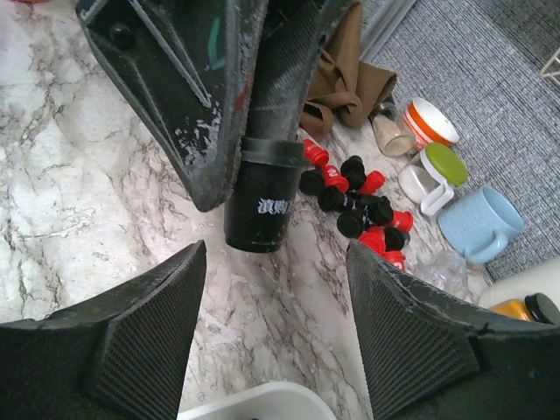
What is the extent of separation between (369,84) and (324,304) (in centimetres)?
42.4

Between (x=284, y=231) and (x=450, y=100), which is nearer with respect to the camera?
(x=284, y=231)

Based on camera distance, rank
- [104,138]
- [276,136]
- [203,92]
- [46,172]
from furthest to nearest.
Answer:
[104,138] > [46,172] > [276,136] > [203,92]

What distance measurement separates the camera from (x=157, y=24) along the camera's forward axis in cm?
11.9

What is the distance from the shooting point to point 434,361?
0.220 feet

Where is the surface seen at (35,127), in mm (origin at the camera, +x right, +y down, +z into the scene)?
(-246, -85, 340)

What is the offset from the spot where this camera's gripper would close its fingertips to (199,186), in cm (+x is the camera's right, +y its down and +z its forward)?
(-2.3, -2.7, -2.9)

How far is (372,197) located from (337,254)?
0.370 feet

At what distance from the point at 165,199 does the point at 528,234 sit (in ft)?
1.925

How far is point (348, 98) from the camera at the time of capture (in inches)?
20.78

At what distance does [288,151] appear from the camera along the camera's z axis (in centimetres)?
12.4

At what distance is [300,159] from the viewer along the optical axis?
0.128 metres

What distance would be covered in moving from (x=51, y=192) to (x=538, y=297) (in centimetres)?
53.4

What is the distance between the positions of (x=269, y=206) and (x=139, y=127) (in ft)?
1.099

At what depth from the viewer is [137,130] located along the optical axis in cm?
39.8

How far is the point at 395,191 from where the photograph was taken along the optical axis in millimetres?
587

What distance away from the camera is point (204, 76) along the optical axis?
117 mm

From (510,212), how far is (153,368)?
0.608 m

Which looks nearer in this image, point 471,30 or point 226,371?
point 226,371

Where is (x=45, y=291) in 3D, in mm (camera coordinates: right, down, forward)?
(-184, 62, 265)

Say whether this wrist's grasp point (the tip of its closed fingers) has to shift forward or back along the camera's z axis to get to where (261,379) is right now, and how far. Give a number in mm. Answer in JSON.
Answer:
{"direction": "forward", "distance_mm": 156}

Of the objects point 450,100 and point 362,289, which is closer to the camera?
point 362,289

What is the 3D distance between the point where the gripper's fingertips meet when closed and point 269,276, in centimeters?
22.8

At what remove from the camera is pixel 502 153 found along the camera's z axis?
61.2 cm

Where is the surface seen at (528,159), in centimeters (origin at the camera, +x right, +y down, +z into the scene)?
(42.1, -8.9, 58.1)

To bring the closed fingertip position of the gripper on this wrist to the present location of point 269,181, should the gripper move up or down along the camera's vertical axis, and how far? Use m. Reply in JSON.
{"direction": "up", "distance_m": 0.029}

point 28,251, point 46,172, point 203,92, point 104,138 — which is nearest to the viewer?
point 203,92
